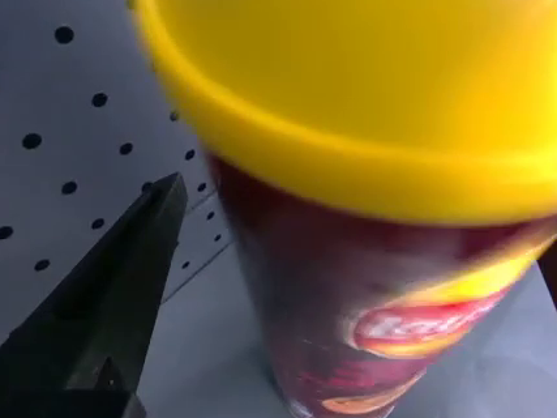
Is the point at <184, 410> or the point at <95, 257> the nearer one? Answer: The point at <95, 257>.
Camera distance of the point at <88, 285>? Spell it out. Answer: Ninety millimetres.
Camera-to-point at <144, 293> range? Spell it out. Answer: One hundred millimetres.
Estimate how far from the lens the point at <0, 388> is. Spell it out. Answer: Seventy-one millimetres.
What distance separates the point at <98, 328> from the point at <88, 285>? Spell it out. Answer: Thirteen millimetres.
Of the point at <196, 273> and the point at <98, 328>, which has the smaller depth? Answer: The point at <98, 328>.
